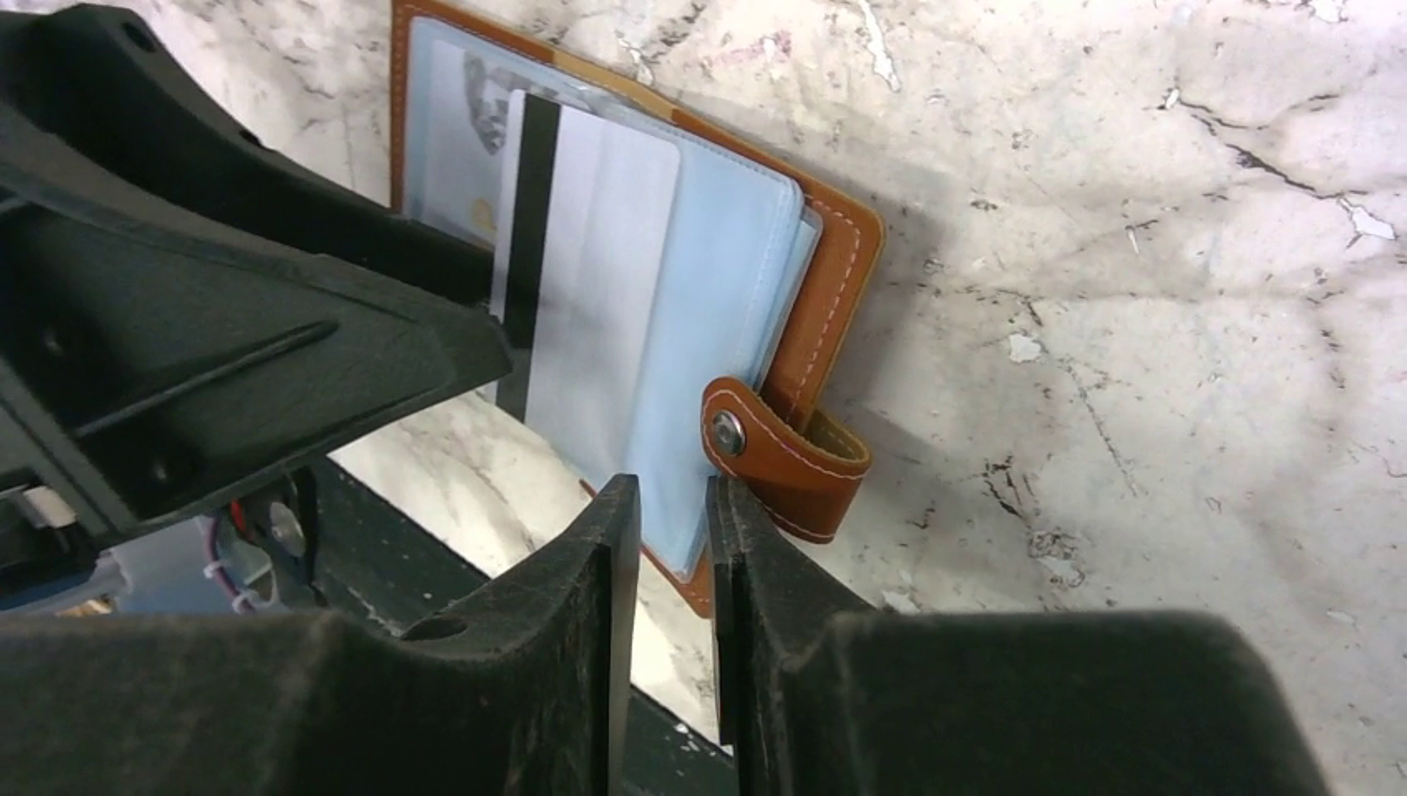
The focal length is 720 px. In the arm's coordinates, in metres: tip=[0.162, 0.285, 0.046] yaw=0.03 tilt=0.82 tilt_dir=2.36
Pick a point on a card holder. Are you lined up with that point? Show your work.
Card holder: at (774, 440)
Going straight down, the gripper lands at: (764, 441)
Gap right in the picture ≈ 0.017 m
Gap up in the picture ≈ 0.012 m
Picture right, in the arm's axes = (cos(yaw), sin(yaw)) = (cos(0.03), sin(0.03)) = (1.000, 0.030)
Picture up, in the arm's axes = (-sin(yaw), cos(yaw)) = (-0.030, 1.000)
Move = gap right × picture right + gap up × picture up = 0.017 × (1.000, 0.030) + 0.012 × (-0.030, 1.000) = (0.017, 0.013) m
Goal = tip + move = (0.162, 0.285) + (0.017, 0.013) = (0.179, 0.298) m
Distance to move = √(0.017² + 0.013²) = 0.021 m
Lined up (within 0.02 m)? 0.021 ≥ 0.02, so no
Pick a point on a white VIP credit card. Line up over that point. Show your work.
White VIP credit card: at (588, 169)
Going straight down, the gripper lands at: (764, 441)
Gap right in the picture ≈ -0.038 m
Gap up in the picture ≈ 0.063 m
Picture right, in the arm's axes = (cos(yaw), sin(yaw)) = (cos(0.03), sin(0.03)) = (1.000, 0.030)
Picture up, in the arm's axes = (-sin(yaw), cos(yaw)) = (-0.030, 1.000)
Move = gap right × picture right + gap up × picture up = -0.038 × (1.000, 0.030) + 0.063 × (-0.030, 1.000) = (-0.040, 0.062) m
Goal = tip + move = (0.162, 0.285) + (-0.040, 0.062) = (0.122, 0.347) m
Distance to move = √((-0.040)² + 0.062²) = 0.074 m
Lined up to begin with (within 0.02 m)? 0.074 ≥ 0.02, so no
